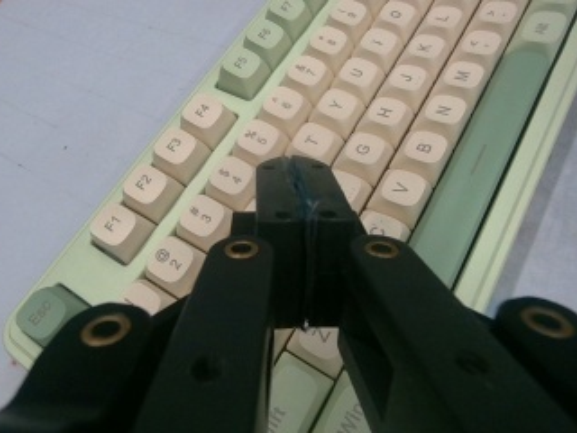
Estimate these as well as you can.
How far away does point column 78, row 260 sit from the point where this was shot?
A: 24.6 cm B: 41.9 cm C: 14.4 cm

C: 14.4 cm

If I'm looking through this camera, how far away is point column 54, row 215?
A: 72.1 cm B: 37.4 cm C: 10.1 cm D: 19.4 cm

D: 19.4 cm

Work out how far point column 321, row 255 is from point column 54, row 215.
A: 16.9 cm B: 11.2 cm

A: 16.9 cm

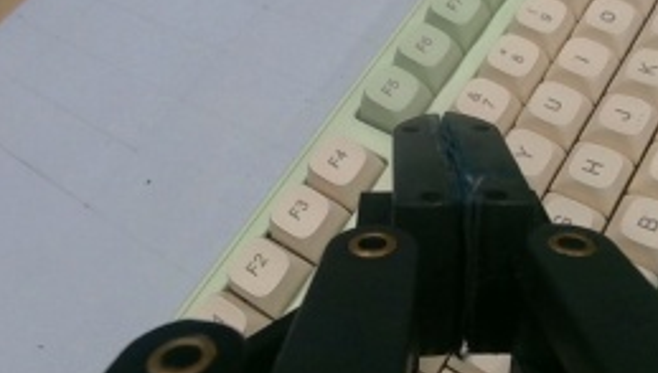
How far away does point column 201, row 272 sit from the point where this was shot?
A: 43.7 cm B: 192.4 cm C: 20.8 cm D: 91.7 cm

C: 20.8 cm

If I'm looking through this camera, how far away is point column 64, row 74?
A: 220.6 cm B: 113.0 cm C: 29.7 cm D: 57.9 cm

C: 29.7 cm

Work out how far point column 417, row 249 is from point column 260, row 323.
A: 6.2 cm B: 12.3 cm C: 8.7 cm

C: 8.7 cm

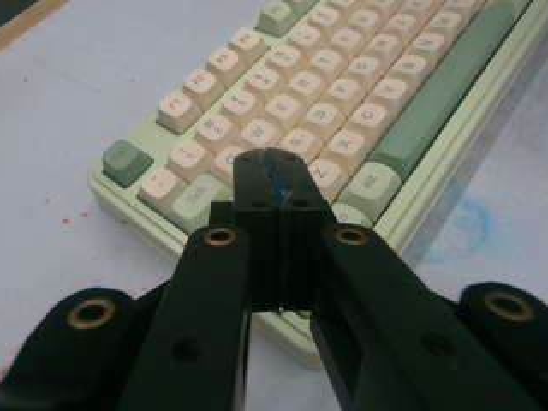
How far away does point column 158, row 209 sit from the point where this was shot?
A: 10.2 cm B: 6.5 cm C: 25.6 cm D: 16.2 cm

D: 16.2 cm

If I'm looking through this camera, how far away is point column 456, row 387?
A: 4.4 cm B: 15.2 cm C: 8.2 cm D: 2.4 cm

A: 4.4 cm

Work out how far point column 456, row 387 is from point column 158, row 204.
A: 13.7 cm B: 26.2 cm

A: 13.7 cm

